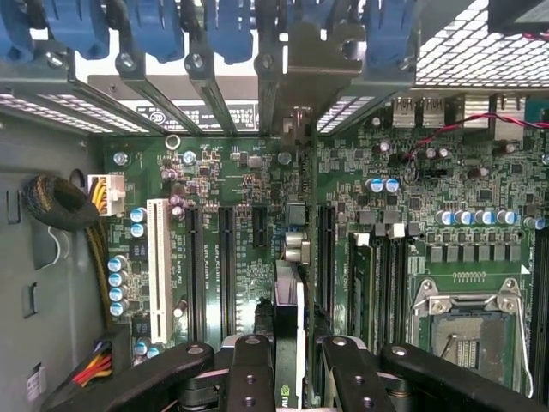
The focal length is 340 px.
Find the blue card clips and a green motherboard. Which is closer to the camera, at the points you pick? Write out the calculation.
Blue card clips: pixel (155, 26), depth ≈ 8.3 cm
Green motherboard: pixel (446, 215), depth ≈ 20.8 cm
Comparison: 8.3 < 20.8
Closer to the camera: blue card clips
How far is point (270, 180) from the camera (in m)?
0.210
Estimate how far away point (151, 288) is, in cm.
19.9
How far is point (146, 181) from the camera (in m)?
0.207
